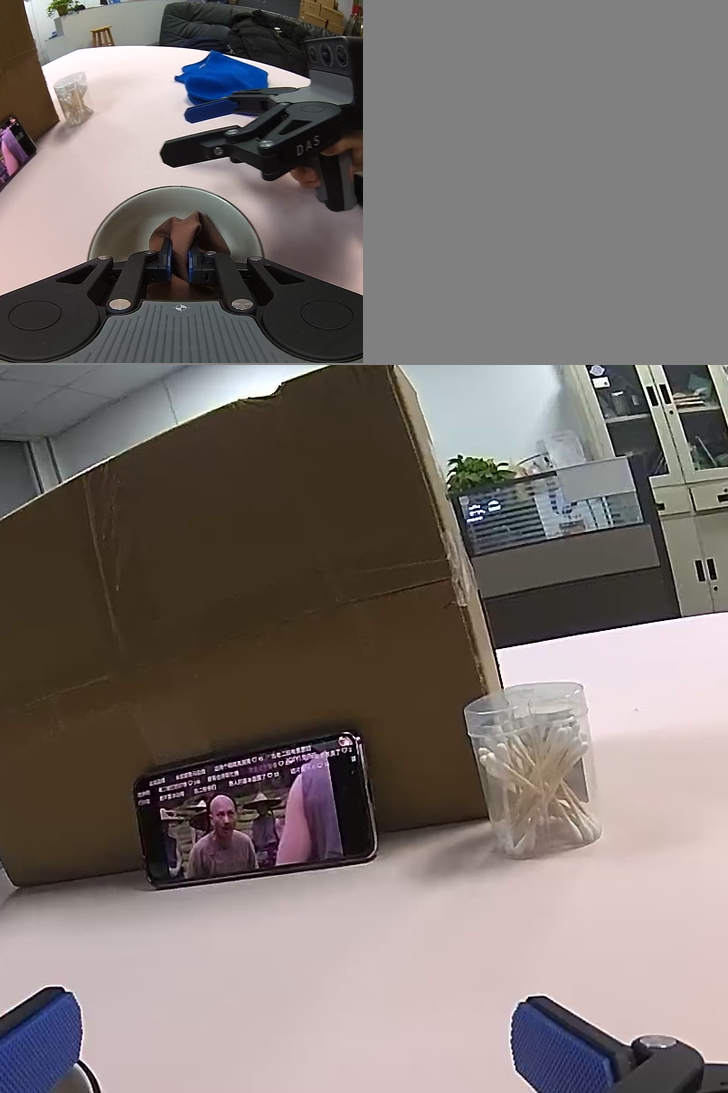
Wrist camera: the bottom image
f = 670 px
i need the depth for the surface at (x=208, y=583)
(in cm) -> 42.7 centimeters
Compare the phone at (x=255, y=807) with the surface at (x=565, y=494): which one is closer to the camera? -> the phone at (x=255, y=807)
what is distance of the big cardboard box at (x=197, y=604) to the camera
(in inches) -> 17.0 inches
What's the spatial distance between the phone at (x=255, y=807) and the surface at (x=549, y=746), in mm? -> 191 millimeters
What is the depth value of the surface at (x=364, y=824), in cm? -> 40.7 centimeters
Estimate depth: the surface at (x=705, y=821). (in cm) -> 33.2 centimeters
